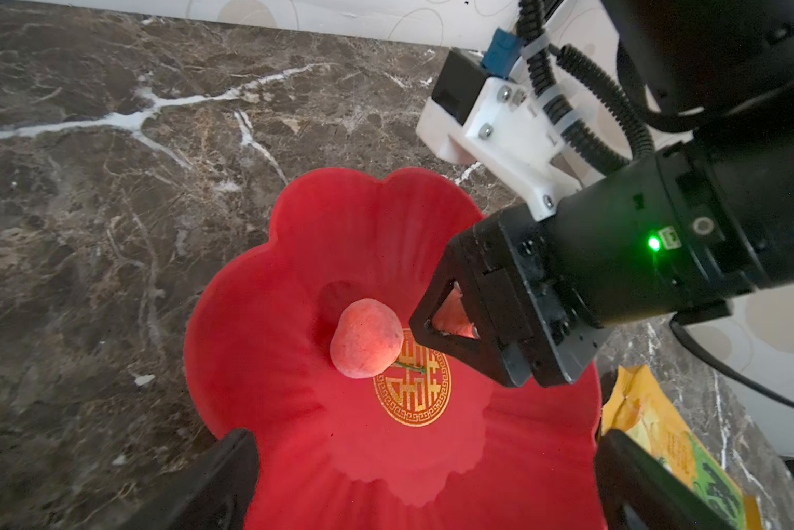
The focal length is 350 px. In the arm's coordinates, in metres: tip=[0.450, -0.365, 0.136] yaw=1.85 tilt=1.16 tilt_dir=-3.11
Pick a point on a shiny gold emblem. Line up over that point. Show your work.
Shiny gold emblem: at (414, 383)
Where the gripper would land: (319, 479)
Offset right in the picture ~ 0.058 m
Offset up in the picture ~ 0.054 m
Picture right, in the arm's axes = (cos(yaw), sin(yaw)) = (cos(1.85), sin(1.85)) = (-0.276, 0.961)
Picture up, in the arm's axes = (-sin(yaw), cos(yaw)) = (-0.961, -0.276)
Move = offset right * picture right + offset up * picture up = 0.058 * (-0.276, 0.961) + 0.054 * (-0.961, -0.276) = (-0.068, 0.041) m
Target = tip + move = (0.450, -0.365) + (-0.068, 0.041) = (0.382, -0.324) m
Distance to move = sqrt((-0.068)**2 + 0.041**2) = 0.079 m
Lined up before the move (within 0.02 m)? 0.079 >= 0.02, so no
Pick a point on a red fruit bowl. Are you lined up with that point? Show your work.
Red fruit bowl: at (418, 463)
Where the gripper would land: (319, 479)
Offset right in the picture ~ 0.062 m
Offset up in the picture ~ 0.010 m
Picture right, in the arm's axes = (cos(yaw), sin(yaw)) = (cos(1.85), sin(1.85)) = (-0.276, 0.961)
Picture up, in the arm's axes = (-sin(yaw), cos(yaw)) = (-0.961, -0.276)
Move = offset right * picture right + offset up * picture up = 0.062 * (-0.276, 0.961) + 0.010 * (-0.961, -0.276) = (-0.027, 0.057) m
Target = tip + move = (0.450, -0.365) + (-0.027, 0.057) = (0.423, -0.308) m
Distance to move = sqrt((-0.027)**2 + 0.057**2) = 0.063 m
Lined up (within 0.02 m)? 0.063 >= 0.02, so no
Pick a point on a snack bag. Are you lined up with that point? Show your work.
Snack bag: at (639, 411)
Where the gripper would land: (319, 479)
Offset right in the picture ~ 0.273 m
Offset up in the picture ~ 0.056 m
Picture right, in the arm's axes = (cos(yaw), sin(yaw)) = (cos(1.85), sin(1.85)) = (-0.276, 0.961)
Picture up, in the arm's axes = (-sin(yaw), cos(yaw)) = (-0.961, -0.276)
Move = offset right * picture right + offset up * picture up = 0.273 * (-0.276, 0.961) + 0.056 * (-0.961, -0.276) = (-0.129, 0.247) m
Target = tip + move = (0.450, -0.365) + (-0.129, 0.247) = (0.321, -0.118) m
Distance to move = sqrt((-0.129)**2 + 0.247**2) = 0.279 m
Lined up (within 0.02 m)? 0.279 >= 0.02, so no
